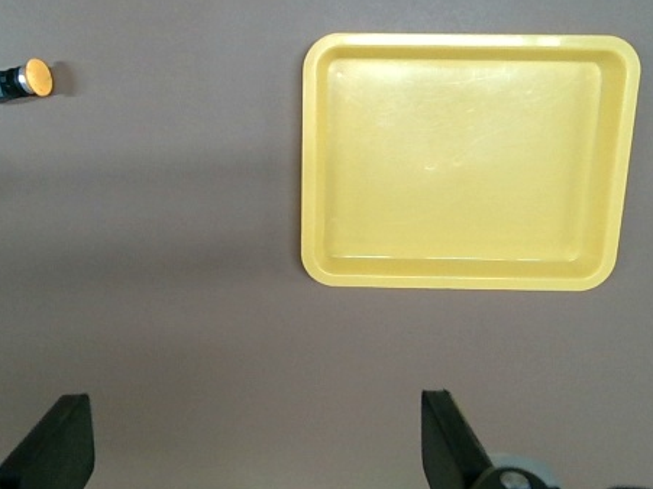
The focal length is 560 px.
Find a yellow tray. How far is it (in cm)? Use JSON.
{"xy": [468, 159], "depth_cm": 59.9}
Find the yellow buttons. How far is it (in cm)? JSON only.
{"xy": [9, 81], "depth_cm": 57.1}
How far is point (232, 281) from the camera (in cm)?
63.8
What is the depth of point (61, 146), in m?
0.615
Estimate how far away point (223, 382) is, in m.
0.664
